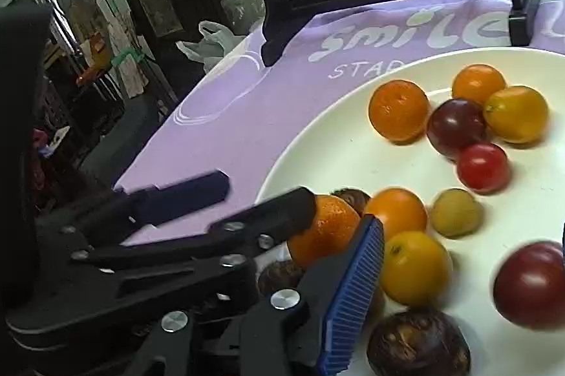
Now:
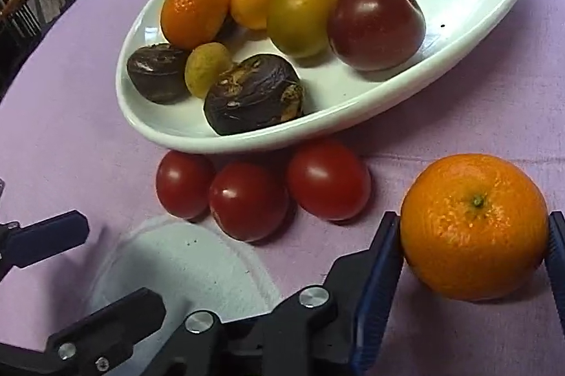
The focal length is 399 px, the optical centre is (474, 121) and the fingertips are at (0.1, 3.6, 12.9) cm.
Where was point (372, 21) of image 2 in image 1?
[538, 300]
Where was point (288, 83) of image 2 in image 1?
[457, 348]
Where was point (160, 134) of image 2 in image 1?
out of view
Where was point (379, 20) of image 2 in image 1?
[545, 299]
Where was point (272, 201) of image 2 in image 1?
out of view
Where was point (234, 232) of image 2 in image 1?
out of view
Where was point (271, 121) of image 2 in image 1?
out of view
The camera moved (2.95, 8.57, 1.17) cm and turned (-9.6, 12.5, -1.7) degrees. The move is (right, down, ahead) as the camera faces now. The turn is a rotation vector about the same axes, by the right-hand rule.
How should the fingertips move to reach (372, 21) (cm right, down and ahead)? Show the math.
Match in image 1: (538, 300)
Lens distortion: too large to triangulate
Depth: about 14.7 cm
Right of the camera: about -3.9 cm
Down from the camera: about -3.8 cm
From the fingertips = (right, down, depth) - fingertips = (-3.9, -3.8, 14.7) - (0.1, 3.6, 12.9) = (-4.0, -7.4, 1.8) cm
Between the fingers? no
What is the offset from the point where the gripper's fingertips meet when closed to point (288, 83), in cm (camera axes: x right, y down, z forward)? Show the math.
Match in image 1: (457, 348)
Lens distortion: too large to triangulate
Depth: about 14.4 cm
Right of the camera: about -7.3 cm
Down from the camera: about -1.5 cm
From the fingertips = (right, down, depth) - fingertips = (-7.3, -1.5, 14.4) - (0.1, 3.6, 12.9) = (-7.4, -5.1, 1.5) cm
Between the fingers? no
